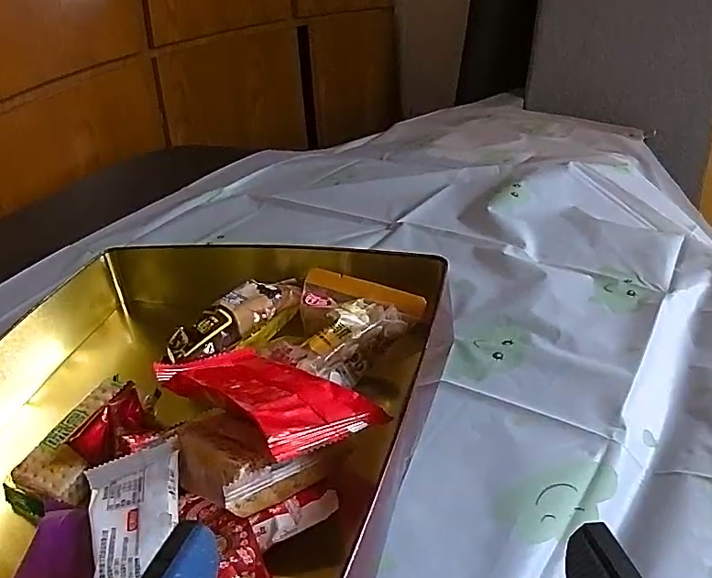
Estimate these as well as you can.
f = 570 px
Please give distance of the spot at (287, 168) from the spot at (172, 442). I need it in millimeters.
Answer: 498 mm
Using depth, how far is the spot at (604, 368) from the spot at (312, 342)? I need it in millimeters.
Answer: 173 mm
what's the gap in depth from the spot at (172, 442) to the spot at (313, 59)
I need it in millimeters.
Answer: 1005 mm
Which is at less depth: the spot at (312, 342) or the spot at (287, 168)?
Answer: the spot at (312, 342)
Give the depth of the spot at (604, 368) relative to the camera. I need it in millimeters.
Answer: 312 mm
